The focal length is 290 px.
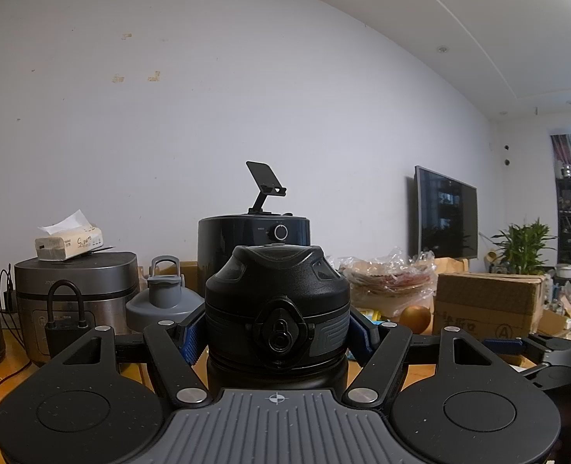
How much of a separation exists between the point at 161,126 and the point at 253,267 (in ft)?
3.216

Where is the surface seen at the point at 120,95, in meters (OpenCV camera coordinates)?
(-0.574, -0.487, 0.816)

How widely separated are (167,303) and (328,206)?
3.547 ft

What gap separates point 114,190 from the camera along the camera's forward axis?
0.826 m

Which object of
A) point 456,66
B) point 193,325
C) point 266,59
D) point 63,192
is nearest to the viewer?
point 193,325

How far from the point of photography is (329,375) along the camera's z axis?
10.6 centimetres

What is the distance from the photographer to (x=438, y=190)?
5.371ft

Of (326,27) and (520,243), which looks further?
(520,243)

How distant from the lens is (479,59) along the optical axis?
5.247 ft

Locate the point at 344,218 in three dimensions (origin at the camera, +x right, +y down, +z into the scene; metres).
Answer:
(0.271, -0.064, 1.325)

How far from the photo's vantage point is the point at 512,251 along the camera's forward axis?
1.513 meters

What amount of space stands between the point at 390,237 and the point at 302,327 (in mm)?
1517

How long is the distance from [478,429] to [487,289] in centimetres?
54.8

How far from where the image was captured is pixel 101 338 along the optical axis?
8.0cm

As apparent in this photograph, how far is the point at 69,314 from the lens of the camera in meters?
0.333

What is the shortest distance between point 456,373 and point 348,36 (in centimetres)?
180.1

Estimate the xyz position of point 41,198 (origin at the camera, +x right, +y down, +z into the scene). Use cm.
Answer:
(-78.6, -12.0, 68.7)

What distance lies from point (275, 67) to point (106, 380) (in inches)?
52.28

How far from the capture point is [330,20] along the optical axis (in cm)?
131.7

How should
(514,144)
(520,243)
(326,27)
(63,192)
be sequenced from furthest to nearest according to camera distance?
1. (514,144)
2. (520,243)
3. (326,27)
4. (63,192)

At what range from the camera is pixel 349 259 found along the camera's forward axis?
84.9cm

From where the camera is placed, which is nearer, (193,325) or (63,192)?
(193,325)

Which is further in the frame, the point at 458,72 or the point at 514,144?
the point at 514,144
